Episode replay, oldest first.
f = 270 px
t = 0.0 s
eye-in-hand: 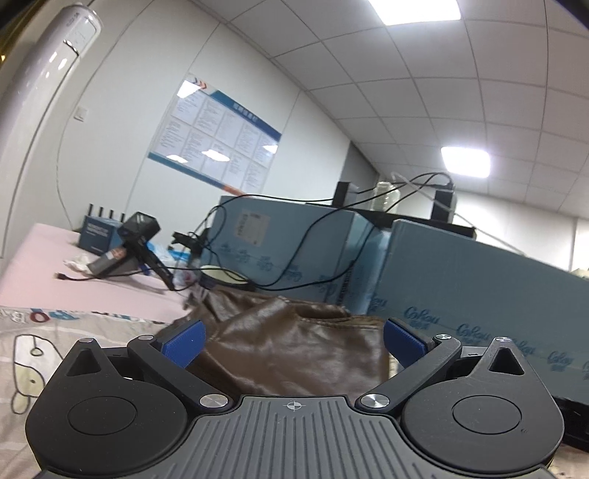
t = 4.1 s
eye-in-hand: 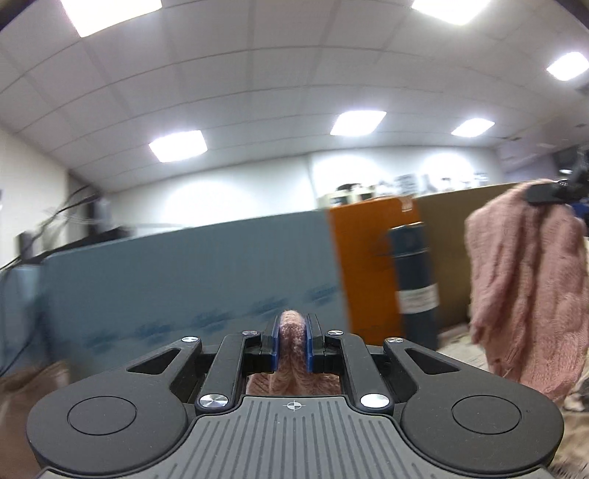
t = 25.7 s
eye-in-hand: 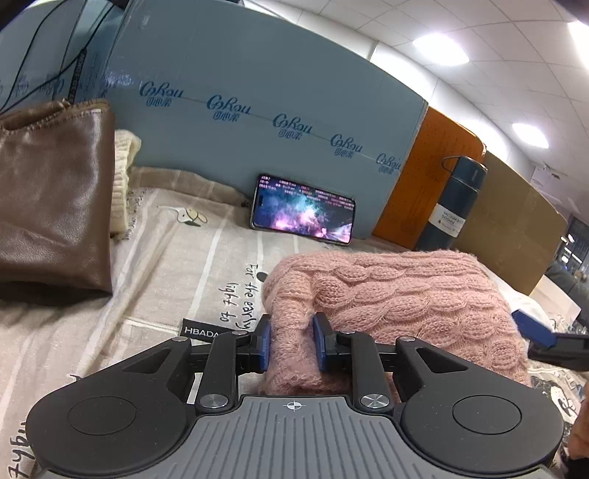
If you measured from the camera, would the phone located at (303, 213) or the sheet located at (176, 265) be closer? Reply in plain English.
Of the sheet located at (176, 265) and the phone located at (303, 213), the one nearer the lens is the sheet.
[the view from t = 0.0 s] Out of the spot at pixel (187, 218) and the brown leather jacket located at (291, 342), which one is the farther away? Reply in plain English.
Given the spot at pixel (187, 218) and the brown leather jacket located at (291, 342), the farther one from the lens is the spot at pixel (187, 218).
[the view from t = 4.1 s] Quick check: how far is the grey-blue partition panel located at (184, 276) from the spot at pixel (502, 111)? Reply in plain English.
The distance from the grey-blue partition panel located at (184, 276) to the spot at pixel (502, 111) is 4899 millimetres.
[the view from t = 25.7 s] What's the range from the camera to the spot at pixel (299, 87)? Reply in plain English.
From where the picture was taken, the spot at pixel (299, 87) is about 305 millimetres away.
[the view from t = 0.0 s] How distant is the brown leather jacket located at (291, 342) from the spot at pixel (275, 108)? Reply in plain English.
From the spot at pixel (275, 108) to the brown leather jacket located at (291, 342) it is 2644 millimetres.
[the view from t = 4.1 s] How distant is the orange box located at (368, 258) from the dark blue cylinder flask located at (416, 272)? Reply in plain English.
The straight-line distance between the dark blue cylinder flask located at (416, 272) and the orange box located at (368, 258) is 93 millimetres.
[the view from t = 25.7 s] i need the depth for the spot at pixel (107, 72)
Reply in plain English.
The spot at pixel (107, 72) lies at roughly 213 millimetres from the camera.
